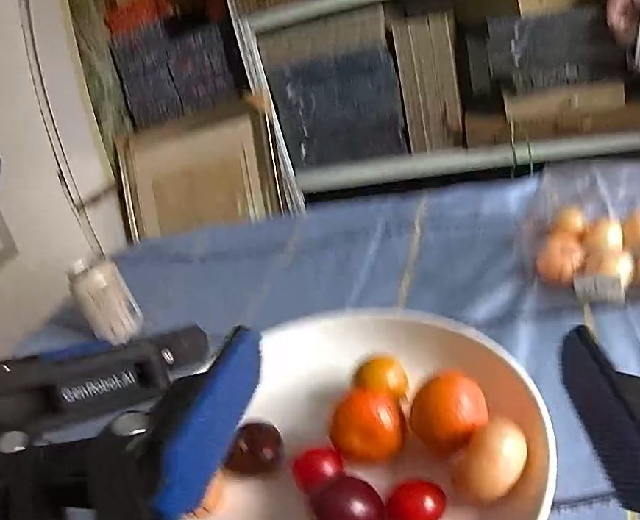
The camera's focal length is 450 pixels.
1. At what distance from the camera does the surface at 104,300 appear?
45.6 cm.
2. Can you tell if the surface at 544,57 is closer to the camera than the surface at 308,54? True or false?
True.
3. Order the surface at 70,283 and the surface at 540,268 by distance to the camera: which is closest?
the surface at 540,268
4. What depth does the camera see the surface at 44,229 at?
The depth is 132.4 cm.
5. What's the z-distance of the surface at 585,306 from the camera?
About 30.8 cm from the camera.
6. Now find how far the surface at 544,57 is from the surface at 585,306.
That's roughly 97.3 cm.
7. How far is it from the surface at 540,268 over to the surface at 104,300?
It's about 43.7 cm.
